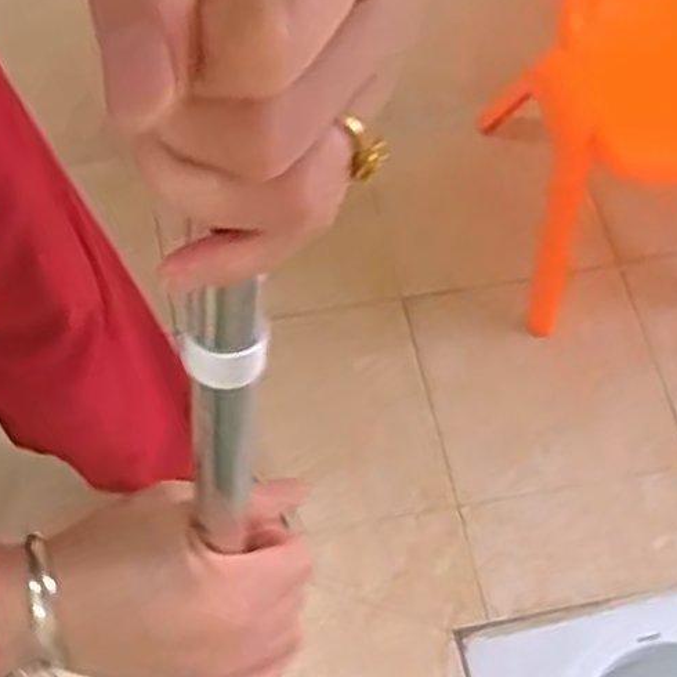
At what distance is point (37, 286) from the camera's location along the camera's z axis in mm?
667

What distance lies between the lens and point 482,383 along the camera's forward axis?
1.207m

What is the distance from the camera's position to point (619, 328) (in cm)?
126.7

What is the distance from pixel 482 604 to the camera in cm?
106.3

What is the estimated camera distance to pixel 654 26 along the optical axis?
3.790 ft

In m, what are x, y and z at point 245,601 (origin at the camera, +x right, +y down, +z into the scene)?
(-0.035, 0.100, 0.344)

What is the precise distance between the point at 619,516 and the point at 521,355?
23.7 cm

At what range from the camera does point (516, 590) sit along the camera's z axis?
3.520ft

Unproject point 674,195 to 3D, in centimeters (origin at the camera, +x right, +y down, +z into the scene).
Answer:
(43.9, -17.5, 132.5)

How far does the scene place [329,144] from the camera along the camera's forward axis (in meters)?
0.222

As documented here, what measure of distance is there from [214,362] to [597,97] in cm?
97.4

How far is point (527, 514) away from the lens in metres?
1.124

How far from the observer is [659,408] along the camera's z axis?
121.9cm

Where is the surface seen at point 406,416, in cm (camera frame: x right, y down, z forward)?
(8.4, 10.2, 117.8)
